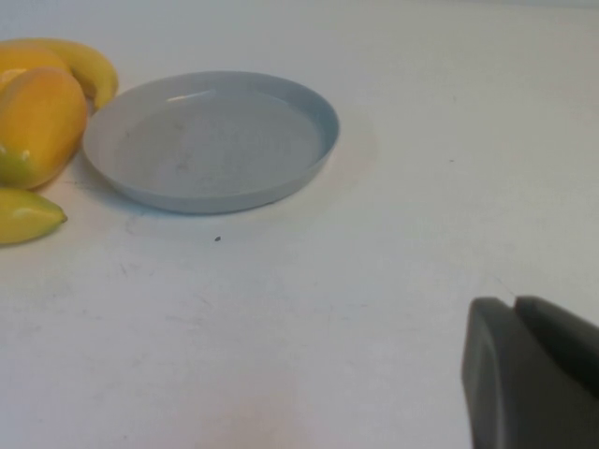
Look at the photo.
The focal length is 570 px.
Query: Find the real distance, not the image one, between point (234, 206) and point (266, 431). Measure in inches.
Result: about 6.6 in
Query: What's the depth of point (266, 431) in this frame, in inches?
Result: about 10.5 in
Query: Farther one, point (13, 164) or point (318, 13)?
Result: point (318, 13)
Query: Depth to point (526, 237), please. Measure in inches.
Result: about 14.9 in
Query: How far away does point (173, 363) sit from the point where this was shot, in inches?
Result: about 11.7 in
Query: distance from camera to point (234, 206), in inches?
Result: about 15.2 in
